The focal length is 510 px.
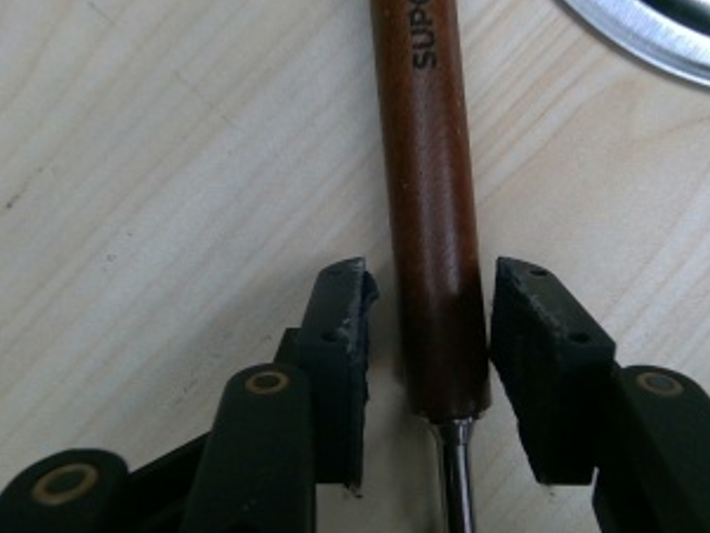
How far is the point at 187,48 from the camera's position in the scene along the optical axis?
0.394 ft

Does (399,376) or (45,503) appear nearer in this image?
(45,503)

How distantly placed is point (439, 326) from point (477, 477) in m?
0.047

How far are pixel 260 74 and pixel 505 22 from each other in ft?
0.188

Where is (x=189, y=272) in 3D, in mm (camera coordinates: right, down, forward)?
(-38, 1, 120)

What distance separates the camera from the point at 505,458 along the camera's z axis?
11.4 centimetres

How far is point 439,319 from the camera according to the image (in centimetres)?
8.9

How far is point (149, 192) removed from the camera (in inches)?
4.76

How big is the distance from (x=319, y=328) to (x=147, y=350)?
6.4 cm

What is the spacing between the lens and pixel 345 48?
0.117 m

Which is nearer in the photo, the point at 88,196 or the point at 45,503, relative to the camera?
the point at 45,503

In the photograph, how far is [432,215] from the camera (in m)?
0.089

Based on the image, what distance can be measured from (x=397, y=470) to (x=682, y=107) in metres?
0.105

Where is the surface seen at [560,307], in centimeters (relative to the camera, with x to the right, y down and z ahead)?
(3.1, 0.6, 7.6)

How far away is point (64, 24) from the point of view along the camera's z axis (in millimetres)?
122

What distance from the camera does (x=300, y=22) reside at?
0.387ft

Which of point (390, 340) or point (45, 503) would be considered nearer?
point (45, 503)

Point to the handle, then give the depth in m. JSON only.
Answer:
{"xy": [435, 199], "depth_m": 0.089}

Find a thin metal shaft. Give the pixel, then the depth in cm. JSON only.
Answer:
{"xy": [458, 482], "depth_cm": 8.9}
